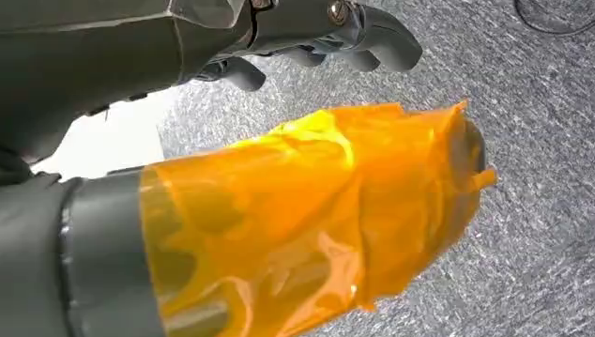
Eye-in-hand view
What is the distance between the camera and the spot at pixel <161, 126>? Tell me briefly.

Relative to the camera, the spot at pixel <161, 126> sits at a depth of 181.4 centimetres.

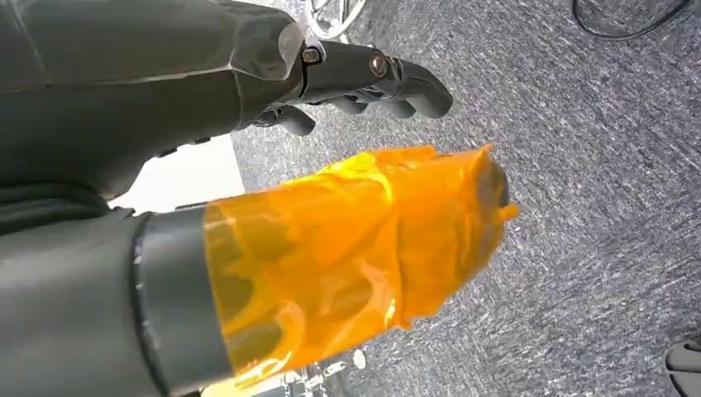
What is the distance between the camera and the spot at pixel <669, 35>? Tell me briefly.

Relative to the camera, the spot at pixel <669, 35> sits at a depth of 42.8 centimetres.

